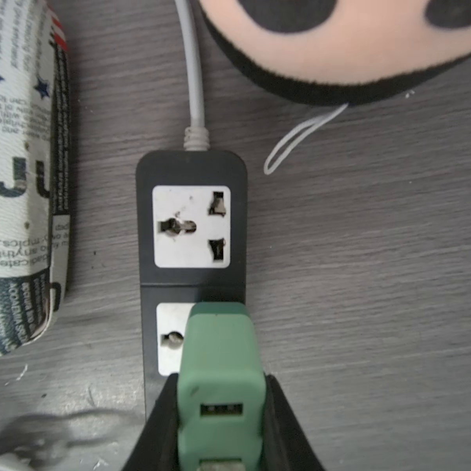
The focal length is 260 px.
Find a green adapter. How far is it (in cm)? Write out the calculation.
Pixel: (221, 376)
Opposite edges: (177, 386), (265, 386)
Apparent span = 265 − 177 = 88 px
Real span ≈ 2.4 cm
Distance from the camera = focal length × real span ÷ apparent span = 260 × 2.4 ÷ 88 = 7.1 cm
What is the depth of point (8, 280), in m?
0.116
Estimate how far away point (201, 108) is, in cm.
13.3
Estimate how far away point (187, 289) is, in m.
0.118
